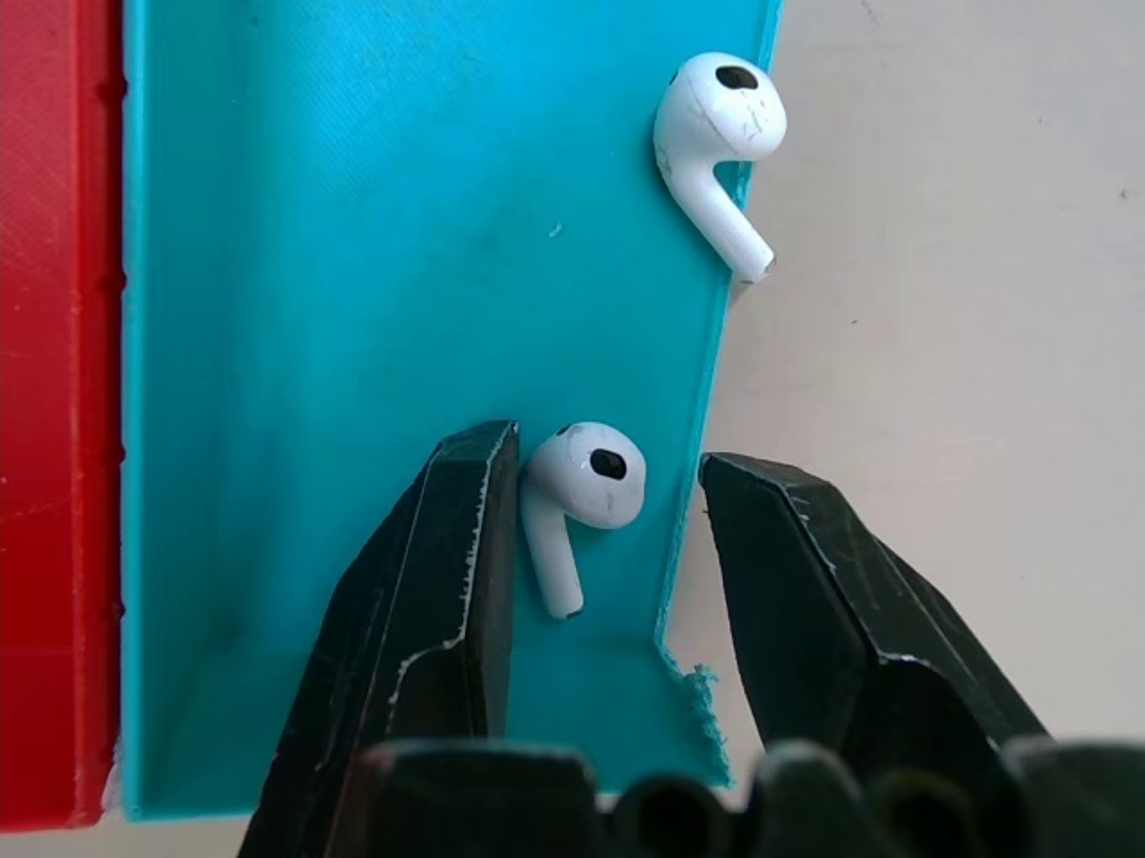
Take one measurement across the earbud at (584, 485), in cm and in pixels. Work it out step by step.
Actual size ~ 2.4 cm
Opposite edges: (535, 569), (617, 431)
Size in the image = sqrt((617 - 535)**2 + (569 - 431)**2) = 161 px
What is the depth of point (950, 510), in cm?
12.8
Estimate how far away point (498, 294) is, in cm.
9.8
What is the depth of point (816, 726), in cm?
6.7
